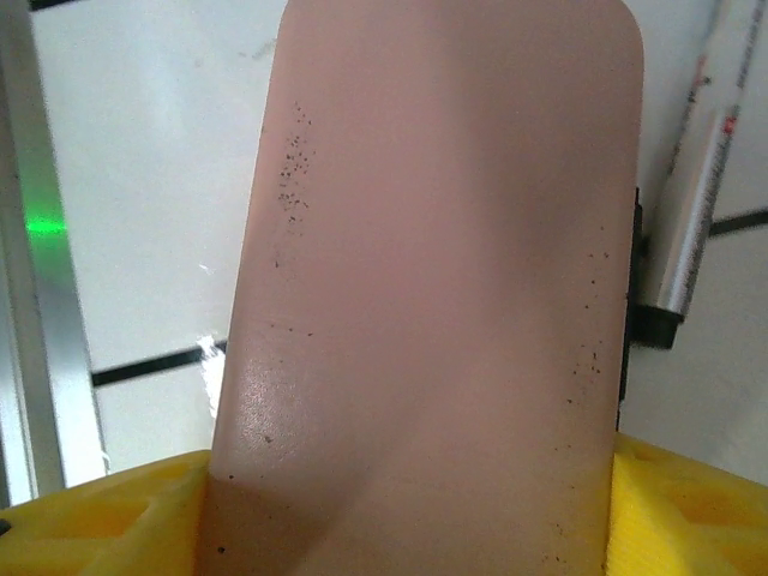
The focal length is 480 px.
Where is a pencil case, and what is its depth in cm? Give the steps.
Pixel: (432, 300)
Edge pixels: (239, 273), (625, 305)
Apparent span = sqrt((625 - 239)^2 + (305 - 273)^2) = 387 px
Actual span: about 6.3 cm
Depth = focal length * actual span / apparent span = 480 * 6.3 / 387 = 7.8 cm
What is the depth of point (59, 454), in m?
0.112
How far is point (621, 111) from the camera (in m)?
0.079
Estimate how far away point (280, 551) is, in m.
0.070
